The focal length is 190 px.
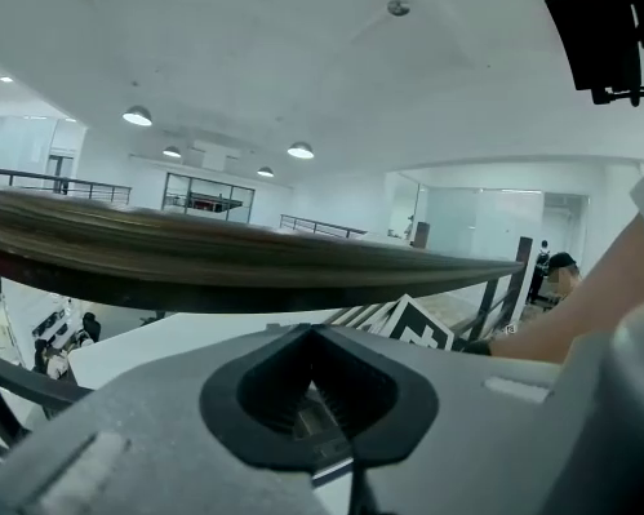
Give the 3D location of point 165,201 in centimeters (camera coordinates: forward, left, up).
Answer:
(570.3, 573.3, 188.0)

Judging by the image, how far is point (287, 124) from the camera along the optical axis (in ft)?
13.628

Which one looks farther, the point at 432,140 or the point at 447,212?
the point at 447,212

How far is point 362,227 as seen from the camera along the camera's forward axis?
13.503 ft

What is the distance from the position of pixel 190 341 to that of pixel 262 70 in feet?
13.644

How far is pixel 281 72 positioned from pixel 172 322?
401.4 cm

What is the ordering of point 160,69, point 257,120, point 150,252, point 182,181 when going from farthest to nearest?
point 182,181 → point 257,120 → point 160,69 → point 150,252

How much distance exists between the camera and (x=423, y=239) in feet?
8.728

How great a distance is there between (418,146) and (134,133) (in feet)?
25.244

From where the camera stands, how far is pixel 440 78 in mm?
1949

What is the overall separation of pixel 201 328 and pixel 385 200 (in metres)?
3.521

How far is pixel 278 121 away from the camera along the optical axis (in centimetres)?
406.8

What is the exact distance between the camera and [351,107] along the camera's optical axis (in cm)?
327.7

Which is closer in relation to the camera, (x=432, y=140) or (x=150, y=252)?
(x=150, y=252)

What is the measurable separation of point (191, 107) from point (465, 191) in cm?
674.6

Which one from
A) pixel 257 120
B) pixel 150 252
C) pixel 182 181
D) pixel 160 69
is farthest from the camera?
pixel 182 181

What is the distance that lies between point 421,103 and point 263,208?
654.1cm

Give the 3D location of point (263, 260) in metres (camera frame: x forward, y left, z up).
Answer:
(0.152, 0.046, -0.003)

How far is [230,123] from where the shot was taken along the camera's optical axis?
4.177 meters

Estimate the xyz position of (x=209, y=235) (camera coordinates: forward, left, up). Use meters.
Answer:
(0.127, 0.081, 0.014)

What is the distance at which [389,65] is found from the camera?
203.3cm

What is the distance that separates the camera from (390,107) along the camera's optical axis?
2.838 meters

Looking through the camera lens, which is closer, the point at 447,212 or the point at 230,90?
the point at 230,90
